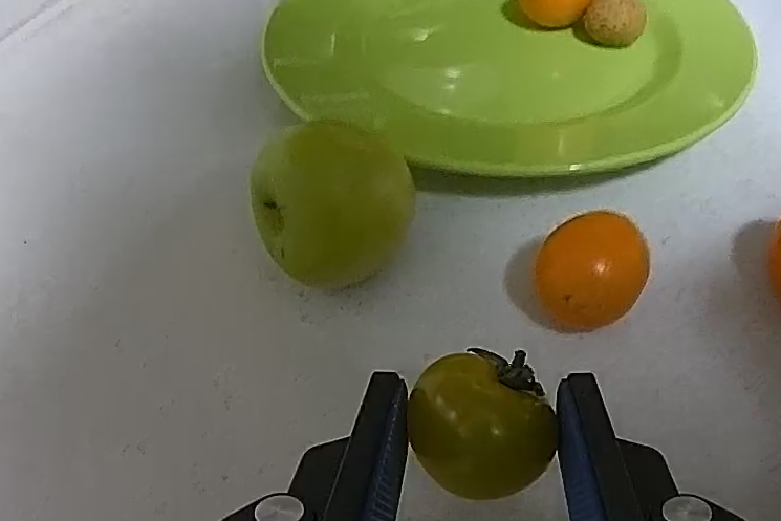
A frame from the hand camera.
Taking image rows numbered from the top, is the row of the yellow-green tomato @ [481, 444] minus the row of the green apple positive or negative?
Answer: Positive
For someone standing opposite the camera and facing it, is the green apple to their left or right of the small brown fruit @ [612, 17]?
Answer: Right
In this photo, which edge of the yellow-green tomato @ [481, 444] faces toward the small brown fruit @ [612, 17]: left or right?
Answer: Right
The arm must reach the green apple, starting from the yellow-green tomato @ [481, 444]; which direction across the image is that, right or left?
Answer: Left
